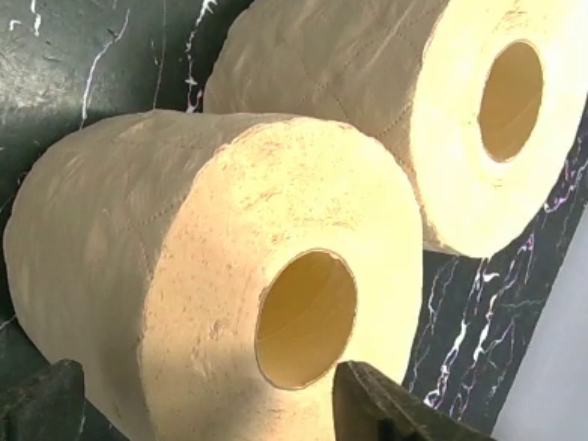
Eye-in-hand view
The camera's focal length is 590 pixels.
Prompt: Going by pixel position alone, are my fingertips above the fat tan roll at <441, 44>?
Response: no

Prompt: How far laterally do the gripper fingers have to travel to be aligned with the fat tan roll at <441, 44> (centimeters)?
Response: right 6.9 centimeters

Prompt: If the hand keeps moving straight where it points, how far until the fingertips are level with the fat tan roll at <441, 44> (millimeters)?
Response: 86 millimeters

